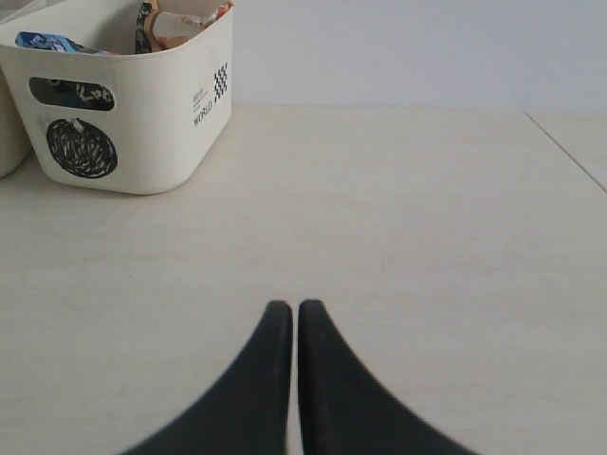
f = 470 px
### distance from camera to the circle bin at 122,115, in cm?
40.5 cm

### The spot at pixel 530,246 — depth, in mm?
426 mm

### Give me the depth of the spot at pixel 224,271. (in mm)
382 mm

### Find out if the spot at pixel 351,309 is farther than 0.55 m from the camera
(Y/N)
N

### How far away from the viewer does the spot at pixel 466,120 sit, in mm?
650 mm

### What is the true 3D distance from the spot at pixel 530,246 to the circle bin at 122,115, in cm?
38.0 cm

